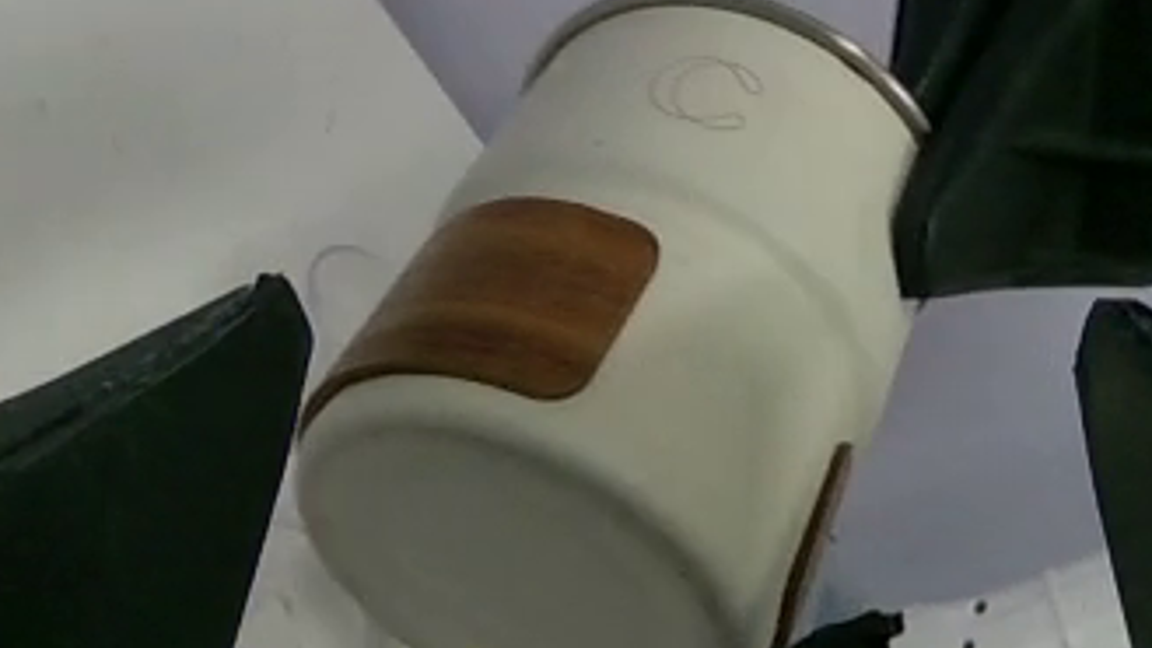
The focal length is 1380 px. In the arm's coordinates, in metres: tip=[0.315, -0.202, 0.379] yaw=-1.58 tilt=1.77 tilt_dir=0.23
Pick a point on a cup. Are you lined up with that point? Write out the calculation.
Cup: at (586, 436)
Where the gripper would land, going straight down: (553, 405)
Error right in the image ≈ 0.004 m
Error up in the image ≈ -0.003 m
Image right, in the arm's axes = (cos(yaw), sin(yaw)) = (cos(-1.58), sin(-1.58)) = (-0.009, -1.000)
Image up, in the arm's axes = (-sin(yaw), cos(yaw)) = (1.000, -0.009)
Move = error right × image right + error up × image up = 0.004 × (-0.009, -1.000) + (-0.003) × (1.000, -0.009) = (-0.003, -0.004) m
New position = tip + move = (0.315, -0.202) + (-0.003, -0.004) = (0.312, -0.206) m
Length of the move = √((-0.003)² + (-0.004)²) = 0.005 m
Lined up (within 0.02 m)? 0.005 < 0.02, so yes
